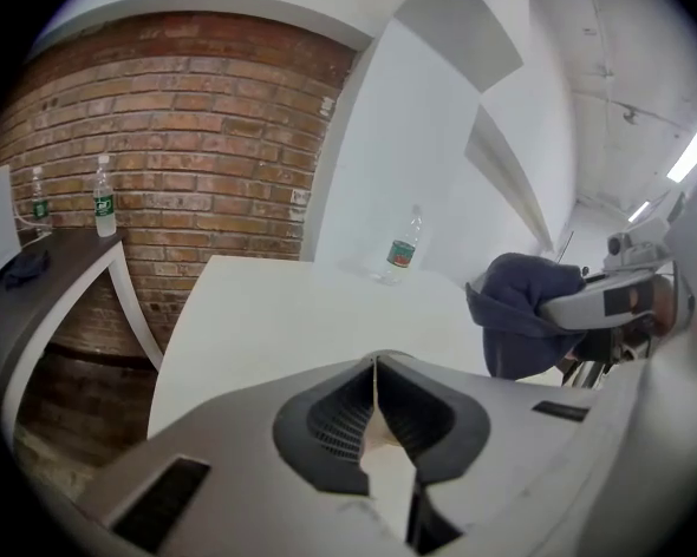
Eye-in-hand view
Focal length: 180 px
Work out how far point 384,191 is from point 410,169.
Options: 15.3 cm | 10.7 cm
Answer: 10.7 cm
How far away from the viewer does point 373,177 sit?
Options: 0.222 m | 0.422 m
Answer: 0.422 m
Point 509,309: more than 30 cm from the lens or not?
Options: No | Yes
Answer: No
